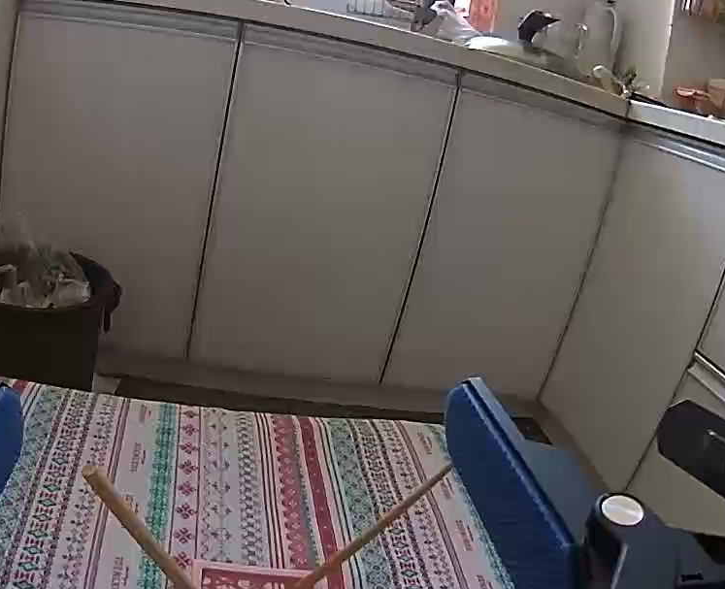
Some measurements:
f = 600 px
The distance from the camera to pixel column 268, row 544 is 47.5 cm.
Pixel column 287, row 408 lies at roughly 119.9 cm from the camera.
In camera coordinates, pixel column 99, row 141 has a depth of 93.4 cm.
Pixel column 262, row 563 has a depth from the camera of 45.3 cm.
